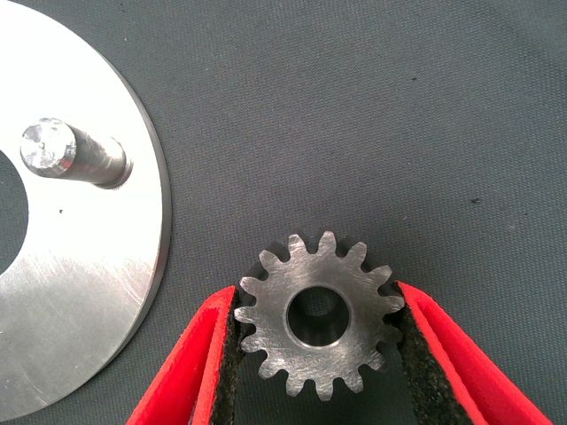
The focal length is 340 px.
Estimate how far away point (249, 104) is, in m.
0.108
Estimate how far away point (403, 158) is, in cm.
10.6
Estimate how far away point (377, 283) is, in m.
0.084
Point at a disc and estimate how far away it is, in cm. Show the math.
Position in the image: (80, 266)
Edges: (85, 42), (85, 382)
Apparent size = 382 - 42 = 340 px
Physical size ~ 10.6 cm
Distance = focal length * physical size / apparent size = 340 * 10.6 / 340 = 10.6 cm
